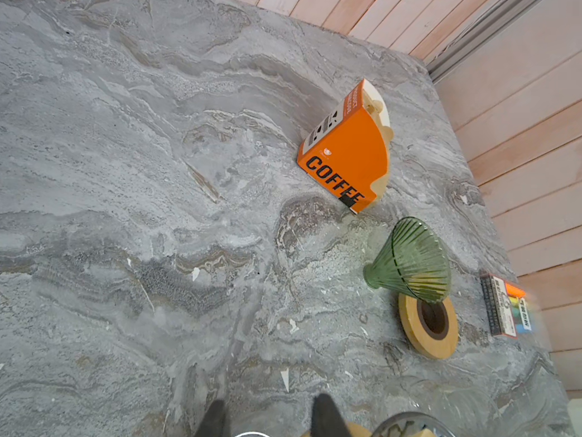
To be level with the orange COFFEE filter box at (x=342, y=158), the gripper must still advance thirty-seven centimetres.
Laterally, the orange COFFEE filter box lies away from the gripper tips by nine centimetres to the right.
